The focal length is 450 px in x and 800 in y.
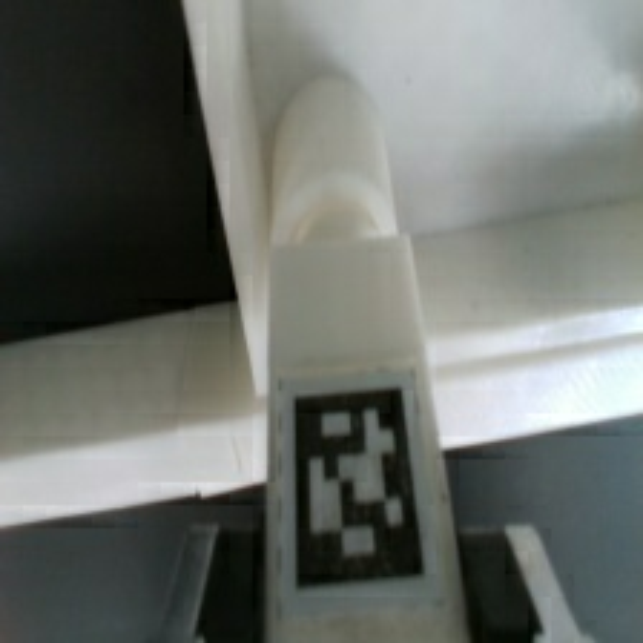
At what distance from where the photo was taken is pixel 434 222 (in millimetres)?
144

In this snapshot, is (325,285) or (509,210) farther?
(509,210)

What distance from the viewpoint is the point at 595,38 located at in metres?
0.120

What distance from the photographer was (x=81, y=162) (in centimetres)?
13.7

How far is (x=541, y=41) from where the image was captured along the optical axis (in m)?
0.121

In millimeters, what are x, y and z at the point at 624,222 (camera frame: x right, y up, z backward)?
(89, 16, -135)

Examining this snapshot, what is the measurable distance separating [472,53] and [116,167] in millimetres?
105

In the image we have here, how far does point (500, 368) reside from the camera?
132 mm

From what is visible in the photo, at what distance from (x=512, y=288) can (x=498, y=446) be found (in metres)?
0.080

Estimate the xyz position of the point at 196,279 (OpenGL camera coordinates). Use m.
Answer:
(-0.045, 0.007, -0.156)

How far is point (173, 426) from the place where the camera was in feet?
0.465

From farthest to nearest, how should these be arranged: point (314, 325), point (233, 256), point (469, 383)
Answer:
point (469, 383)
point (233, 256)
point (314, 325)

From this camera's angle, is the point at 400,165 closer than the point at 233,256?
No

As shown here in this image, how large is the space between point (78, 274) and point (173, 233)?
1.38 inches

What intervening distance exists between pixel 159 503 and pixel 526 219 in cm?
17.1

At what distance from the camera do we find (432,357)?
13.0cm

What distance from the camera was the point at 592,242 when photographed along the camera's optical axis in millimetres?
133

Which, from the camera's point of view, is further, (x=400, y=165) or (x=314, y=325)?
(x=400, y=165)

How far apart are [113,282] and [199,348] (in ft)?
0.108

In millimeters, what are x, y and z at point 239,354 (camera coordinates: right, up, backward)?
(-29, -7, -150)

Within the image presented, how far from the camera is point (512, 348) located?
0.130 metres

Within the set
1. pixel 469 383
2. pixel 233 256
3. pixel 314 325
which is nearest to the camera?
pixel 314 325

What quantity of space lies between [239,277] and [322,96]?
1.42 inches
